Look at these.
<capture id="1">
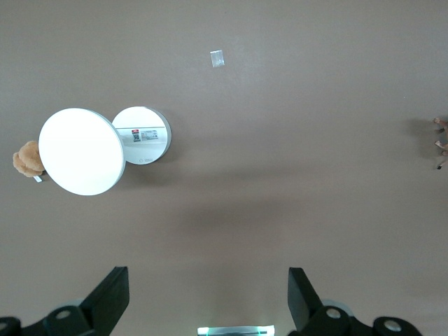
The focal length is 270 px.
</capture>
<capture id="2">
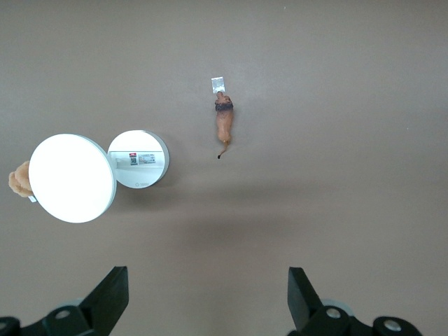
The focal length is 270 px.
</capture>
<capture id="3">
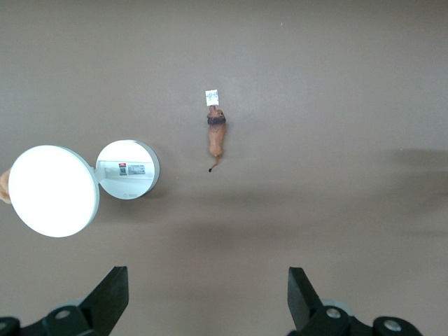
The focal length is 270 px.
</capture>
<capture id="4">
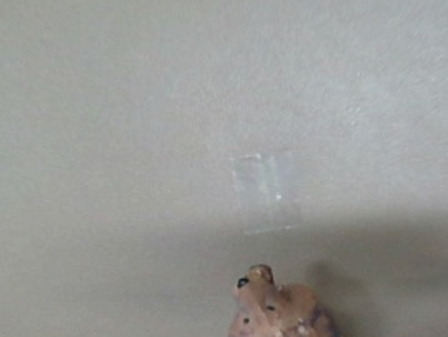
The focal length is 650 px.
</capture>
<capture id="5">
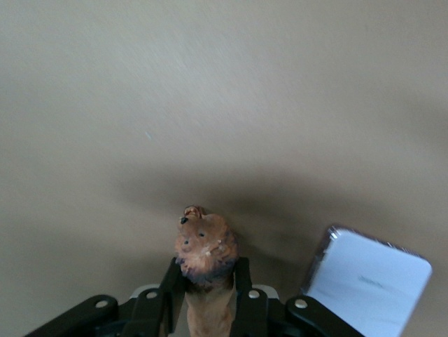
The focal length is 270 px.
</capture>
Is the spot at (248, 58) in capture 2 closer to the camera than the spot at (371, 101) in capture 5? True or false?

False

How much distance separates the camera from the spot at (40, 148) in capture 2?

About 34.1 centimetres

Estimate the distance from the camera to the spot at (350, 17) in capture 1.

About 52.6 centimetres

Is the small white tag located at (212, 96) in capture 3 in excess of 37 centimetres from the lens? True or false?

True

